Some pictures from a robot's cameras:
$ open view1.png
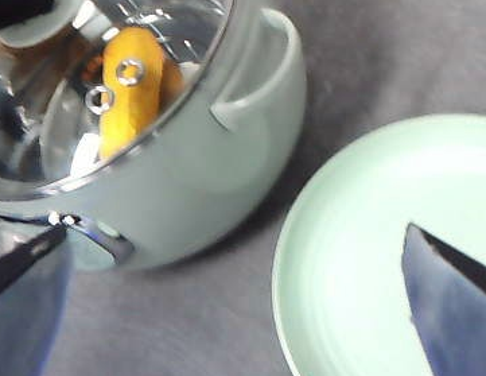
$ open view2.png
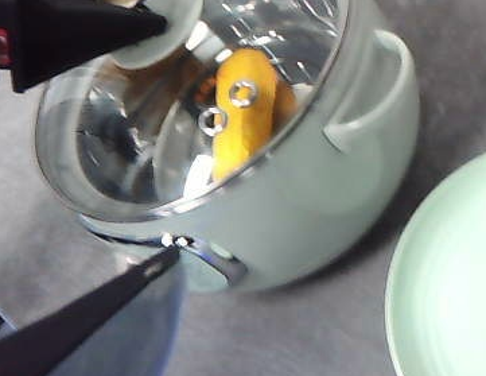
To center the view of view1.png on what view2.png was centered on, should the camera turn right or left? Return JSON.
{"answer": "left"}
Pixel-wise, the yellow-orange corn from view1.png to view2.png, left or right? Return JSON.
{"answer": "right"}
